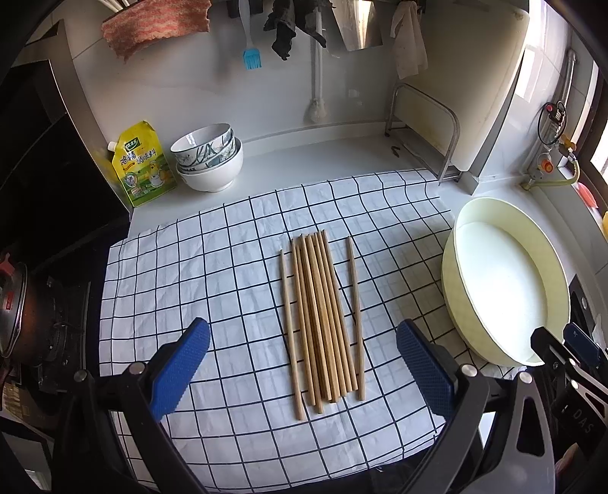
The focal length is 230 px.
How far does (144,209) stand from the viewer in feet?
1.410

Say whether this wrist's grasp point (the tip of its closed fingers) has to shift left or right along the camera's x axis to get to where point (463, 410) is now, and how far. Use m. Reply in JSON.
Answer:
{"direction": "right", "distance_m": 0.048}

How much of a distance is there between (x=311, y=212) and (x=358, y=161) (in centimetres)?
19.0

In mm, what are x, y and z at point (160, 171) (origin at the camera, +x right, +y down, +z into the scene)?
(-309, -181, 414)

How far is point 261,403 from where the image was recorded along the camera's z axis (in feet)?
0.769

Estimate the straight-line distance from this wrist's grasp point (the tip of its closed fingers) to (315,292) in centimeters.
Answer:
17.6

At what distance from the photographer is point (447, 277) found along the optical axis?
27.0cm

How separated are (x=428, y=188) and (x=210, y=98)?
1.542ft

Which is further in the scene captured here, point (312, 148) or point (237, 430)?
point (312, 148)

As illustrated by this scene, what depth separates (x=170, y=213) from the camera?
416mm

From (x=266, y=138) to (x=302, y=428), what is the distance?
534 mm

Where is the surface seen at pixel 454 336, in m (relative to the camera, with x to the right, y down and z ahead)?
(0.212, 0.115, 0.263)

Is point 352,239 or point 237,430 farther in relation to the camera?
point 352,239

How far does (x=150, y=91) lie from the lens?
11.45 inches

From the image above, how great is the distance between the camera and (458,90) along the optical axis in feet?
0.902

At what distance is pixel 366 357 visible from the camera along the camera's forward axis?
10.38 inches

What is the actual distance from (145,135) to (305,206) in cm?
37.2

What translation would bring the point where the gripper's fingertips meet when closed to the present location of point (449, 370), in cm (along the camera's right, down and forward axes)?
(5.3, 0.7, -6.6)

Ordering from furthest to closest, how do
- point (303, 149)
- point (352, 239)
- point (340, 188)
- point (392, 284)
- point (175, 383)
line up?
point (303, 149)
point (340, 188)
point (352, 239)
point (392, 284)
point (175, 383)

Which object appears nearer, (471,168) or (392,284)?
(392,284)

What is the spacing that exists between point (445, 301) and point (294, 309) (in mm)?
214

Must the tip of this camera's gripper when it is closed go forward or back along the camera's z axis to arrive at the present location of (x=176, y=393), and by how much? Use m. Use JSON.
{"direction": "back", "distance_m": 0.060}

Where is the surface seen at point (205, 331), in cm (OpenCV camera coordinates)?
(-4.9, 3.8, 10.4)

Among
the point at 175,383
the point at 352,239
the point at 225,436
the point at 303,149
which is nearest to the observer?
the point at 175,383

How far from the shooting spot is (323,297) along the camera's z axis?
304 millimetres

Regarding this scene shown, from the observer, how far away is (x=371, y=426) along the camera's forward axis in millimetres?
211

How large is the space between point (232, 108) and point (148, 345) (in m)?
0.461
